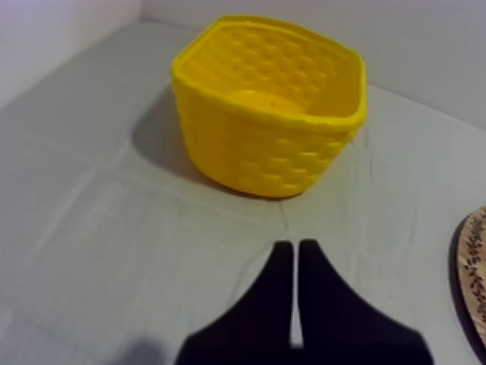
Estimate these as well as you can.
* **the yellow basket span across (cm):** 17.9
* **the wooden board distance from lens (cm):** 36.2
* **Euclidean distance the wooden board seen at (471, 282) to the yellow basket seen at (256, 147) (cm):** 26.7
